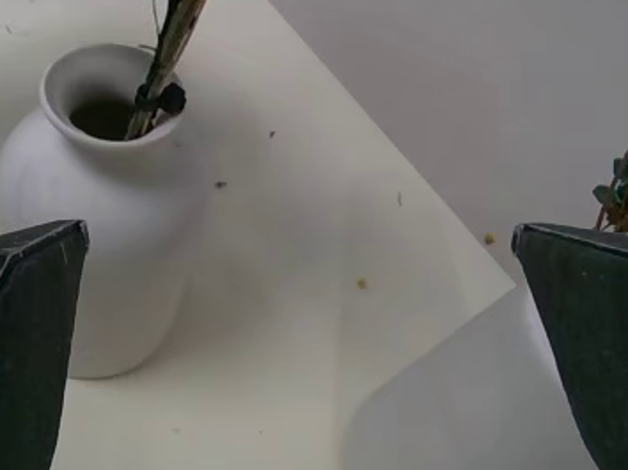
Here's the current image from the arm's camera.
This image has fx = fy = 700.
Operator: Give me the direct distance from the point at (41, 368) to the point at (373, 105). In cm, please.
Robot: 41.3 centimetres.
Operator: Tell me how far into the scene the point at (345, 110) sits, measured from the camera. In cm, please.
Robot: 46.4 centimetres.
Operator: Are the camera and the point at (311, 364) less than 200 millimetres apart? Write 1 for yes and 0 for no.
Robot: 0
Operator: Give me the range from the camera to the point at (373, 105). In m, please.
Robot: 0.474 metres.
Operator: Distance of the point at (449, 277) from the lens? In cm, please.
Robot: 41.5 centimetres.
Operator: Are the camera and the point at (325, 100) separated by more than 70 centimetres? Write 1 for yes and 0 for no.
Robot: 0
